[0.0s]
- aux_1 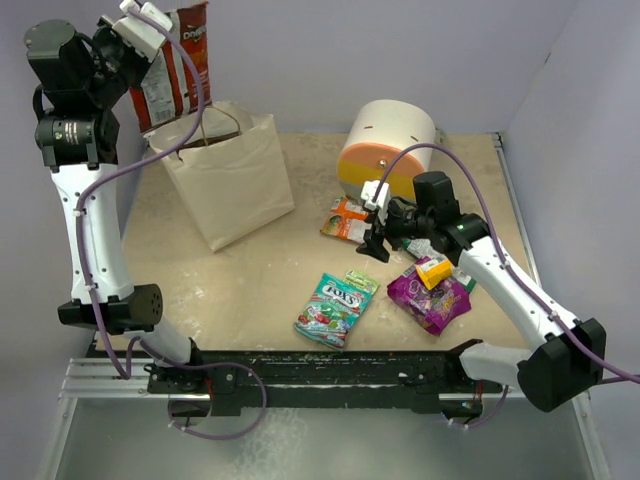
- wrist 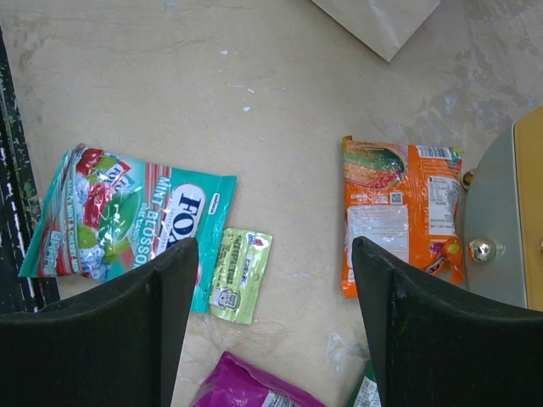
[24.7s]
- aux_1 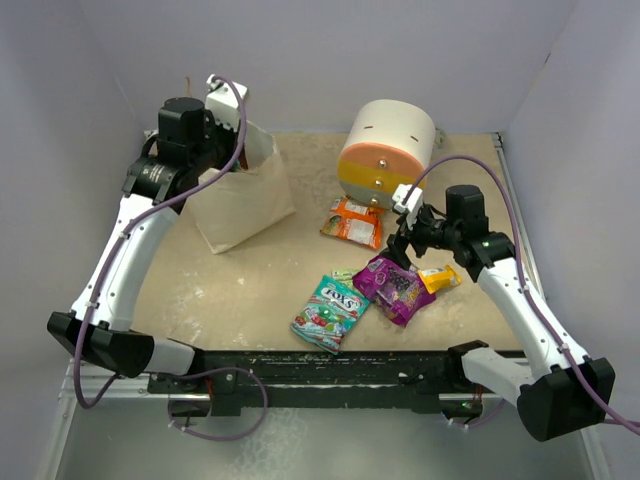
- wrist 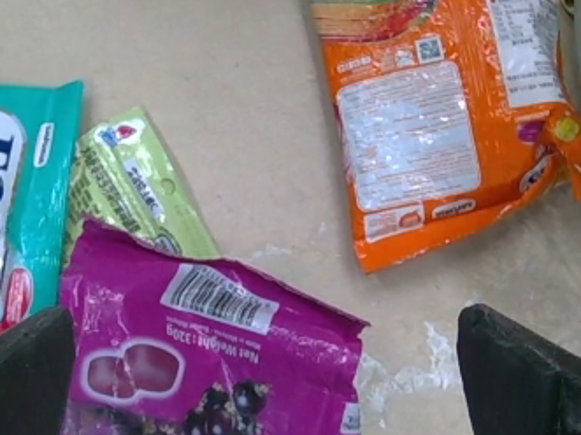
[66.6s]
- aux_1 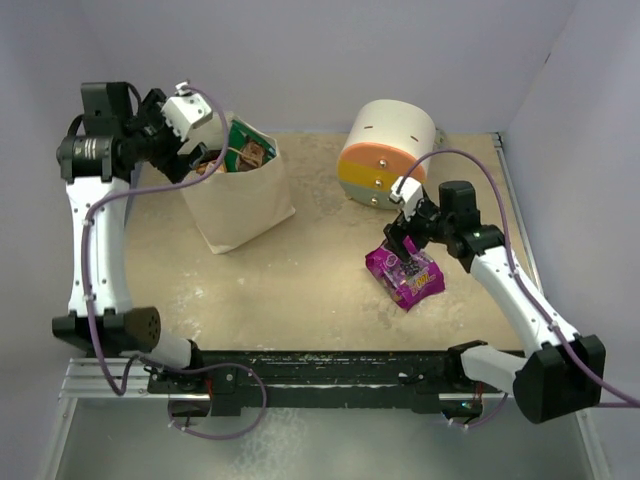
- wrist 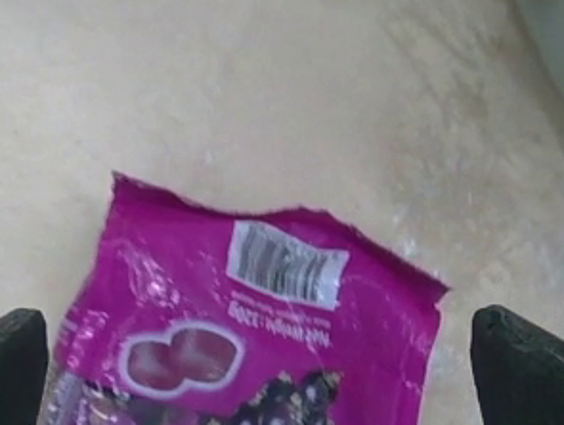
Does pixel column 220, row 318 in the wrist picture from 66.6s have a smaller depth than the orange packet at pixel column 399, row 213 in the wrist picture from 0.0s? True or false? True
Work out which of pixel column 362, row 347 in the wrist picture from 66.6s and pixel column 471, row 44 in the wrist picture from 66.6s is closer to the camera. Pixel column 362, row 347 in the wrist picture from 66.6s
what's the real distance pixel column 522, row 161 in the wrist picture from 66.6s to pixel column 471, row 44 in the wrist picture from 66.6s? 5.5 cm
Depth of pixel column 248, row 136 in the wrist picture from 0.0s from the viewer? 36.1 cm
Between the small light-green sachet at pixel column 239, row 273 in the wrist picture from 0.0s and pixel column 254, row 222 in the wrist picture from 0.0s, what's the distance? 5.5 cm
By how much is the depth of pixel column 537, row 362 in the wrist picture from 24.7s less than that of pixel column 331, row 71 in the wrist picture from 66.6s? 21.3 cm
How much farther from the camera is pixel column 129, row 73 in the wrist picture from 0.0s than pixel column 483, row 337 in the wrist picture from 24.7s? 22.9 cm
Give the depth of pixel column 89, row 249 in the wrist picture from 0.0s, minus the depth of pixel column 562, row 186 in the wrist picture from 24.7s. -6.2 cm
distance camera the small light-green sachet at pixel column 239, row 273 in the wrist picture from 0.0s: 32.8 cm
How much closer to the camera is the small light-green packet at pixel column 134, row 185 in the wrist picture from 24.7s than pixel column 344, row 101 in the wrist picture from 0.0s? 4.9 cm
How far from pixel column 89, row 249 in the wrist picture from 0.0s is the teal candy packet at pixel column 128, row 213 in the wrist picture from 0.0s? 4.6 cm
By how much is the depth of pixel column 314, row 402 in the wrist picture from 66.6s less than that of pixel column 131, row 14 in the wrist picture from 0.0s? 11.4 cm
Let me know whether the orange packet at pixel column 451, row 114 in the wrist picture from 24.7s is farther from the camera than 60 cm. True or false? False
